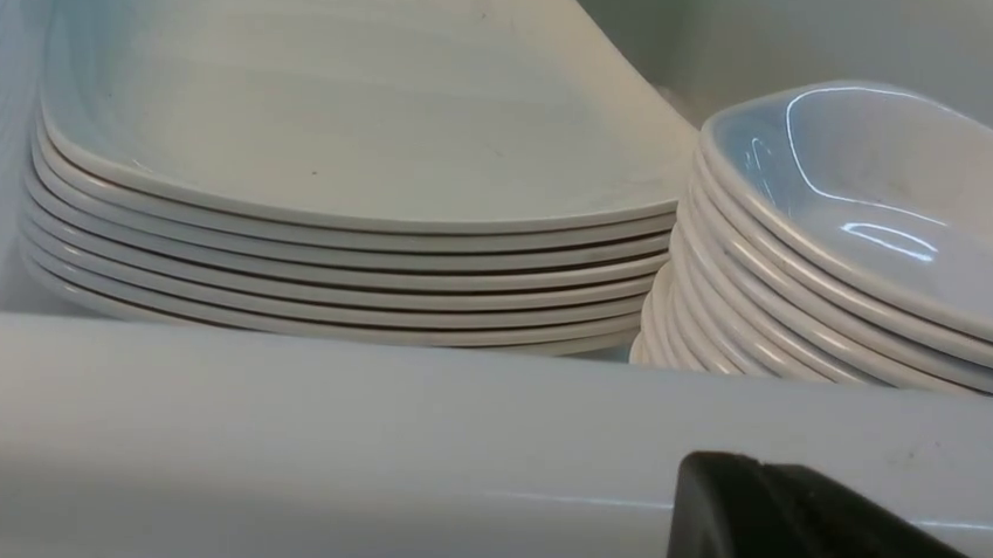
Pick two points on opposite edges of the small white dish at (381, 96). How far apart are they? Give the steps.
Physical size ≈ 23.3 cm
Edge pixels: (47, 62), (682, 118)
Apparent size = √((682 − 47)² + (118 − 62)²) = 637 px
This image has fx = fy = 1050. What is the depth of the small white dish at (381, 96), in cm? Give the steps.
Distance from the camera = focal length × physical size ÷ apparent size = 1050 × 23.3 ÷ 637 = 38.4 cm
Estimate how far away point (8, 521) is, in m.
0.136
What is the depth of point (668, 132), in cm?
38.8
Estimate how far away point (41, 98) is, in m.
0.362
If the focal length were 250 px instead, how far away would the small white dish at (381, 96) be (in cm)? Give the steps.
Distance from the camera = focal length × physical size ÷ apparent size = 250 × 23.3 ÷ 637 = 9.1 cm
